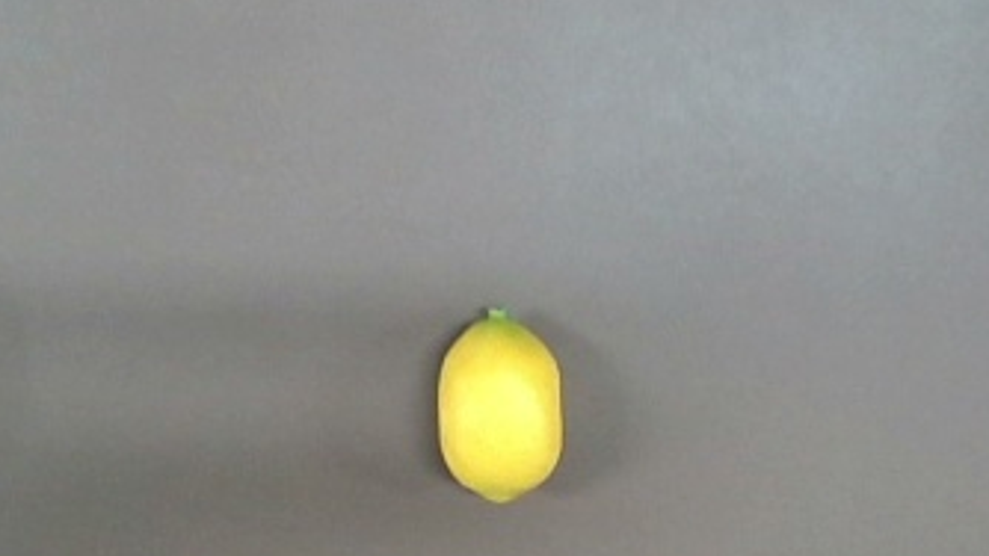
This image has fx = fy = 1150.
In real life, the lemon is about 0.09 metres long.
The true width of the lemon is 0.06 metres.
